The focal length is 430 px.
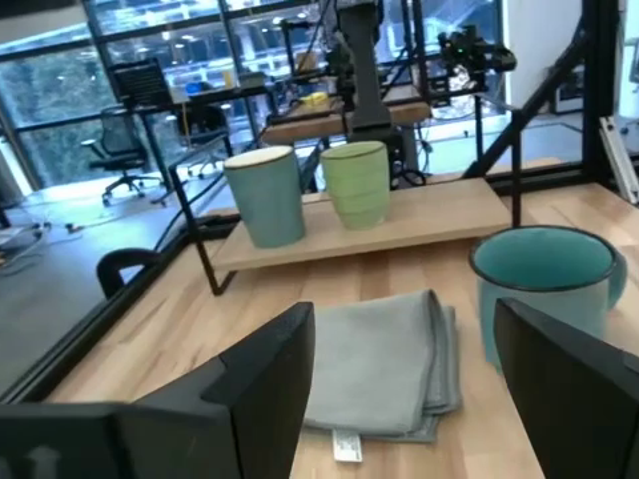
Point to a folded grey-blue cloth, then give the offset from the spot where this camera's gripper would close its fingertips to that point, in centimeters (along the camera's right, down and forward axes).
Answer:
(385, 353), offset (3.9, 8.3, 27.7)

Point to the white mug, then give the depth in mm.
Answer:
(265,197), 561 mm

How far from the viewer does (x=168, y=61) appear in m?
4.399

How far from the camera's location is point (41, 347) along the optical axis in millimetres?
2358

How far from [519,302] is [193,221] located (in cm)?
51.6

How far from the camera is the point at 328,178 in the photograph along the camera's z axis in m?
0.574

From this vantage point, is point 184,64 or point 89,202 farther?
point 89,202

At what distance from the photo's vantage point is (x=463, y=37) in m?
1.953

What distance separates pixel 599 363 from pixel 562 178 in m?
0.738

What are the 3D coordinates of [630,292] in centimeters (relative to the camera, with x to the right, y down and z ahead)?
(31.6, 5.4, 40.7)

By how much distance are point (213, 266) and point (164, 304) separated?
0.092m

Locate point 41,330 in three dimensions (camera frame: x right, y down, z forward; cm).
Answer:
(-153.3, 50.8, 253.6)

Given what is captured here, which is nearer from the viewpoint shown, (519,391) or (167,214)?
(519,391)

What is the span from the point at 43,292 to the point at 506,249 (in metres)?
3.357

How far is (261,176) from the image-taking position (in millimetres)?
547

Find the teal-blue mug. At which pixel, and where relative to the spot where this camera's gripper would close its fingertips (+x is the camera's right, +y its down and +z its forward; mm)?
(547, 272), offset (182, 9, 257)

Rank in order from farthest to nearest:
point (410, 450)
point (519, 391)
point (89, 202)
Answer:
1. point (89, 202)
2. point (410, 450)
3. point (519, 391)

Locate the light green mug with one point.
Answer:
[357, 182]

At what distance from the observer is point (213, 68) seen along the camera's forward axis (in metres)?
4.168

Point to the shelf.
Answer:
(438, 218)

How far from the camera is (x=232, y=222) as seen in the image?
825 millimetres

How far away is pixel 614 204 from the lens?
1.948 ft
